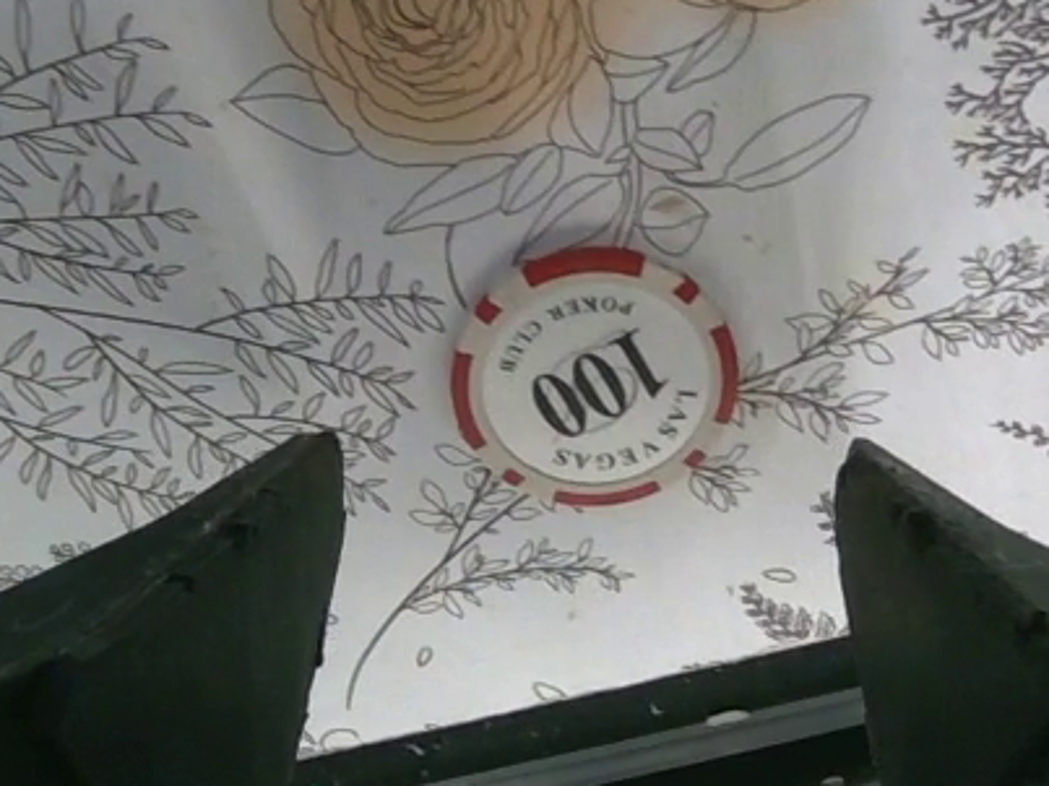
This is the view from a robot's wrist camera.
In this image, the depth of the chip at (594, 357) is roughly 15.8 centimetres.
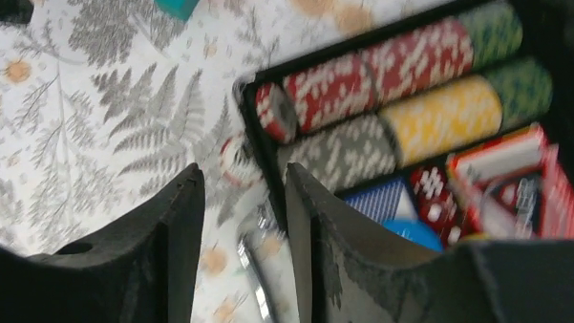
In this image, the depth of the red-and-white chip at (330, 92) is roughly 26.9 centimetres.
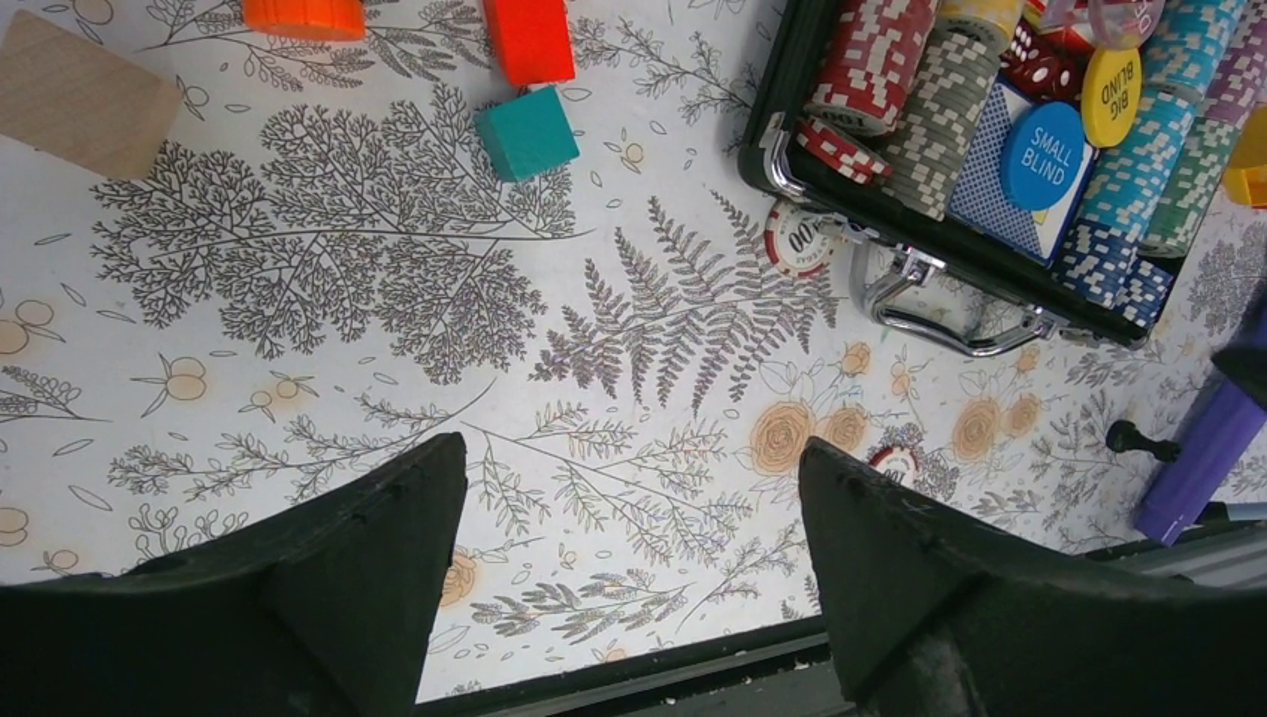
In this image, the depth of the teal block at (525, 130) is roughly 21.4 centimetres.
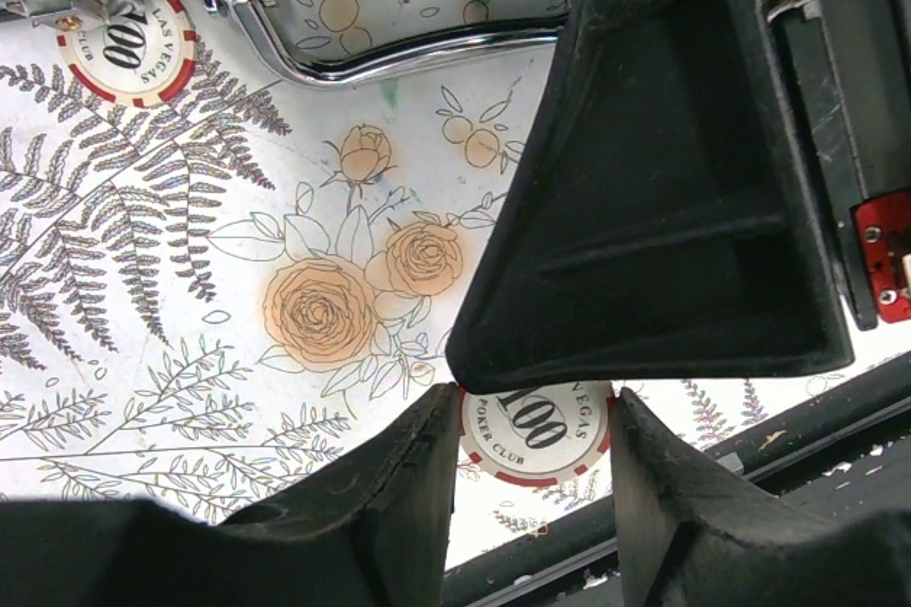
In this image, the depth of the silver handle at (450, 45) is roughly 19.6 centimetres.
